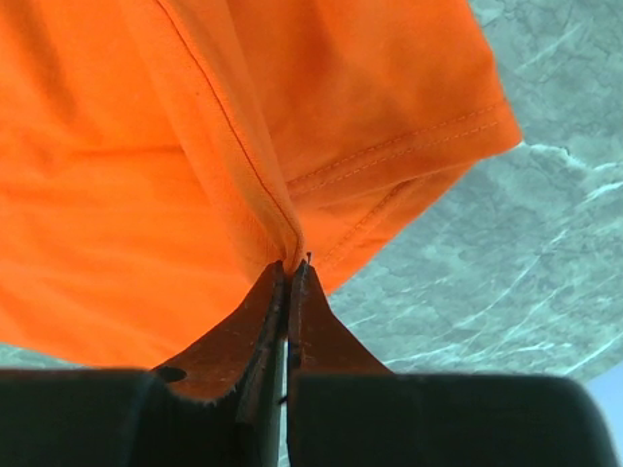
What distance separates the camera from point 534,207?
0.858 ft

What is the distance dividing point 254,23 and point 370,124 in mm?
58

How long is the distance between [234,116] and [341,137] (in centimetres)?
6.8

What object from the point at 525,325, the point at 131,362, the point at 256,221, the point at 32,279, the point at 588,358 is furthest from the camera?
the point at 588,358

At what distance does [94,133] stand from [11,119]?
0.027 meters

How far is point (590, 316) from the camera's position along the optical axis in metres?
0.340

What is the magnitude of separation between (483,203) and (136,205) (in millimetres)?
158

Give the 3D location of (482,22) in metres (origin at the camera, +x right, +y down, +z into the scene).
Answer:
(0.063, -0.078, 0.190)

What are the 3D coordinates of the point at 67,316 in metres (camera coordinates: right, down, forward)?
(-0.112, 0.038, 0.244)

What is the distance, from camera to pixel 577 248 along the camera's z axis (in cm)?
29.1

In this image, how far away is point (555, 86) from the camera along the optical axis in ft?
0.708

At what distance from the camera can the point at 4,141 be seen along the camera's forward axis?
0.180m

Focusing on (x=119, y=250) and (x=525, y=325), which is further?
(x=525, y=325)

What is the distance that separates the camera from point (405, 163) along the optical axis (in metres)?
0.210

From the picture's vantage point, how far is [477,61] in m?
0.191

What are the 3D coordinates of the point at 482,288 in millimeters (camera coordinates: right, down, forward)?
(95, 31, 297)

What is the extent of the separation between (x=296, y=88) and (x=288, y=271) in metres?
0.081

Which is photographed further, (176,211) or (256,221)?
(176,211)

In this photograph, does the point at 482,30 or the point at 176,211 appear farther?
the point at 176,211

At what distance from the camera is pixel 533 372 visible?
1.225 feet

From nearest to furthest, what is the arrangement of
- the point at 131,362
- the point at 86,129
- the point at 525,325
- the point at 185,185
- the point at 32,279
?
1. the point at 86,129
2. the point at 185,185
3. the point at 32,279
4. the point at 131,362
5. the point at 525,325

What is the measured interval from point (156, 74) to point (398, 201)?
0.119 metres

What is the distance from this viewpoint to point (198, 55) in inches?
5.58
